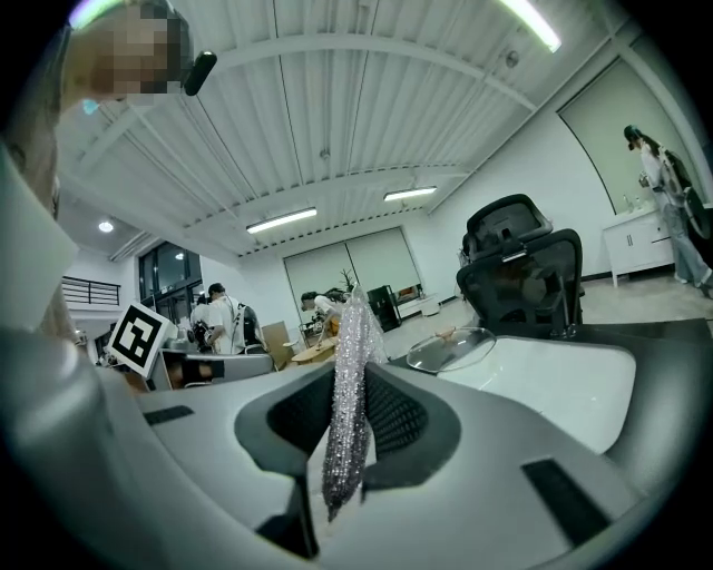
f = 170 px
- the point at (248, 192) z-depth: 2.09 m.
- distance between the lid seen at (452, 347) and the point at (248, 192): 2.94 m.
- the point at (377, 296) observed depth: 4.15 m.
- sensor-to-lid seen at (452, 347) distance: 0.50 m.
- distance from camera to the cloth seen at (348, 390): 0.07 m.
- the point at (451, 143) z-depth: 2.17 m.
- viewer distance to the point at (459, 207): 3.72 m.
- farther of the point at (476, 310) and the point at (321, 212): The point at (321, 212).
